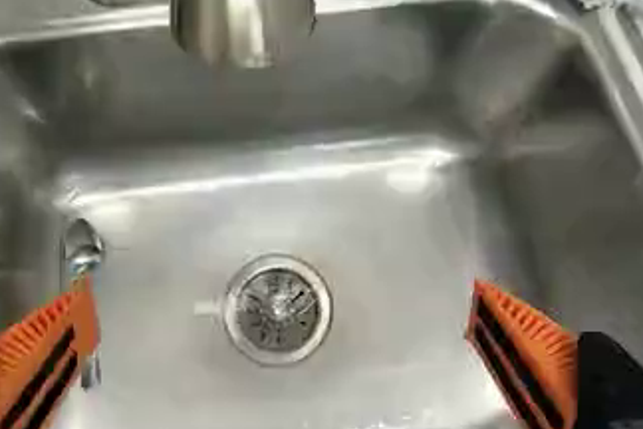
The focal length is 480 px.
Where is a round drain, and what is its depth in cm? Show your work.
Pixel: (274, 298)
Endpoints: (277, 255), (277, 364)
Apparent span = 364 - 255 = 109 px
Actual span ≈ 11.1 cm
Depth = focal length · actual span / apparent span = 480 · 11.1 / 109 = 48.9 cm
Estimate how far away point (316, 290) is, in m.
0.508
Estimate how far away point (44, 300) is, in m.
0.474
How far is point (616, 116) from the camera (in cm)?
36.2
